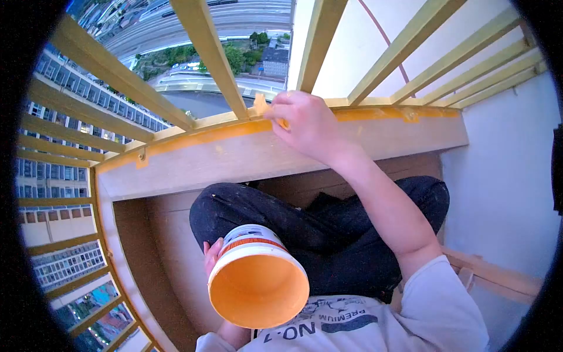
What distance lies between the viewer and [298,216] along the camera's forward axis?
15.44 inches

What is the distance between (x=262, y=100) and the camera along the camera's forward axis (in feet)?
1.061

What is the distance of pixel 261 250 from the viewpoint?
0.175 meters

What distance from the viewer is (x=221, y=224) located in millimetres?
275

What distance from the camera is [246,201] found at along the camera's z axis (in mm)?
314

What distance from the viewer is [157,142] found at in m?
0.345

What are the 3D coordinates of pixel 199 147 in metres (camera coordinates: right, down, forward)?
(-0.206, -0.051, 0.363)

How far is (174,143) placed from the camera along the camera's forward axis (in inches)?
13.96

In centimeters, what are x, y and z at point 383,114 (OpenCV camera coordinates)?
(23.0, -13.7, 39.4)

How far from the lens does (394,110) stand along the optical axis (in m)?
0.394

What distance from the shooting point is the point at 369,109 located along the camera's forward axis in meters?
0.386
